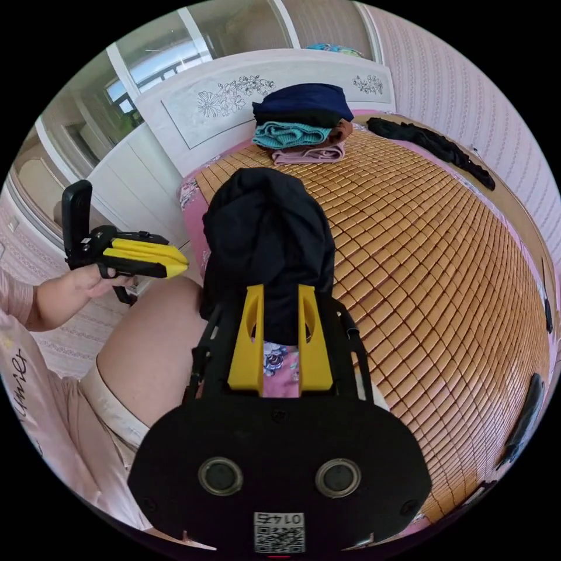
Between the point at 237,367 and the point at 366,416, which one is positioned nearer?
the point at 366,416

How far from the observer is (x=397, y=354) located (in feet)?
0.661

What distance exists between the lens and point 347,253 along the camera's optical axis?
0.282 m

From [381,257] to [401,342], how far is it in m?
0.152

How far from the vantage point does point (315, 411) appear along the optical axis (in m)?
0.044

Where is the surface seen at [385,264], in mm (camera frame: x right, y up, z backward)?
(187, 40, -259)

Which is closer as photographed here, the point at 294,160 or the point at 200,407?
the point at 200,407

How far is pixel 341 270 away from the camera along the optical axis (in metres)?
0.272

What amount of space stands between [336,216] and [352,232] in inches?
2.10

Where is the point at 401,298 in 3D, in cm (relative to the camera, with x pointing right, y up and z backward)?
(20.1, -2.0, -23.1)

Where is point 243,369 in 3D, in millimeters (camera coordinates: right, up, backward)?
(-16, -36, -64)

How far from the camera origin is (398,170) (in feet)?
1.162

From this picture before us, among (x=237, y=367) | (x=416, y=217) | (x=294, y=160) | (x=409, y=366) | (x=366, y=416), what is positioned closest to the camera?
(x=366, y=416)

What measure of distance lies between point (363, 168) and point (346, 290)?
1.328 ft

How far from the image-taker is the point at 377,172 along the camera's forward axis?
1.181 feet

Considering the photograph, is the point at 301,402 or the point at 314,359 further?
the point at 314,359

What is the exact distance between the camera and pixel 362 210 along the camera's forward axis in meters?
0.316

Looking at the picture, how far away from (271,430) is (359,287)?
0.843ft

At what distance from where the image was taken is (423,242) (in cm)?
25.9

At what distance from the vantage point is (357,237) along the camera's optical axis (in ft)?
0.952

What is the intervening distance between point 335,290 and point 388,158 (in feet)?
1.821

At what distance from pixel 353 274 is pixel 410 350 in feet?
0.524

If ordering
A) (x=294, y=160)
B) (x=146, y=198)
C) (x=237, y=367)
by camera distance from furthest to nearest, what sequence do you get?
1. (x=146, y=198)
2. (x=294, y=160)
3. (x=237, y=367)
